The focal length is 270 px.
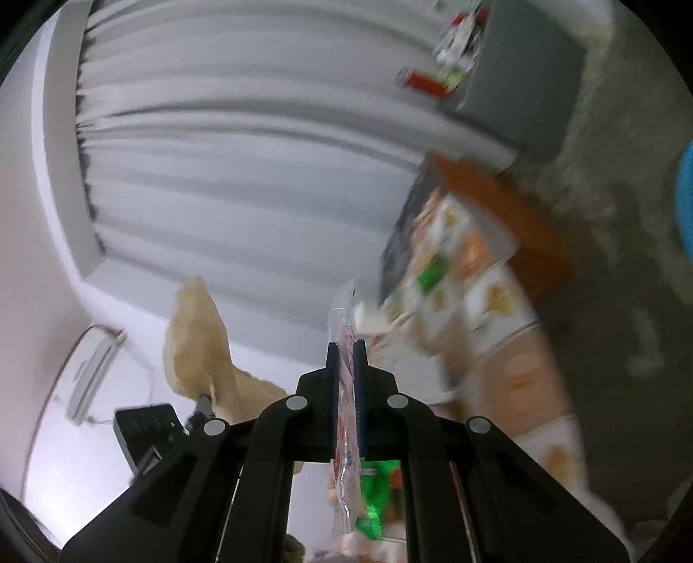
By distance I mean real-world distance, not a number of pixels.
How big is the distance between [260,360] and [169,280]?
0.853 m

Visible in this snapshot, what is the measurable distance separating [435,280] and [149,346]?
2042 mm

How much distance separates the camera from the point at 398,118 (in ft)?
2.780

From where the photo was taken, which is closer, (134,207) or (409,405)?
(409,405)

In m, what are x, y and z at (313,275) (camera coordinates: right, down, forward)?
(-0.168, -0.061, 1.444)

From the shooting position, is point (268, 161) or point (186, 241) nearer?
point (268, 161)

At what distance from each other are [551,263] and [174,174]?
1589 millimetres

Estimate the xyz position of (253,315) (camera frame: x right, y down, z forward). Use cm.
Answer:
(-57.7, 18.6, 161.2)

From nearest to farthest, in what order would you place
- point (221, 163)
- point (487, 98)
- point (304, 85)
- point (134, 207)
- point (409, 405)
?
point (409, 405) < point (487, 98) < point (304, 85) < point (221, 163) < point (134, 207)

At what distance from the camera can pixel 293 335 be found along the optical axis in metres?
1.596

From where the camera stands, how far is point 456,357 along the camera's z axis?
1.004ft

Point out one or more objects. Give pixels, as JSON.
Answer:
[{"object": "green wrapper", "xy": [373, 498]}, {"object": "clear plastic bag", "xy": [344, 320]}]

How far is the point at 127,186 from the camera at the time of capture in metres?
1.110

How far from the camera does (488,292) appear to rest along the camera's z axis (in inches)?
11.11

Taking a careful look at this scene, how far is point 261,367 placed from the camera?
1555 millimetres

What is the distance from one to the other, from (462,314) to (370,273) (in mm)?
1076

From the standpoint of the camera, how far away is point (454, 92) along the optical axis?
0.666m

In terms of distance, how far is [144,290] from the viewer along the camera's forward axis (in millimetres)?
1506
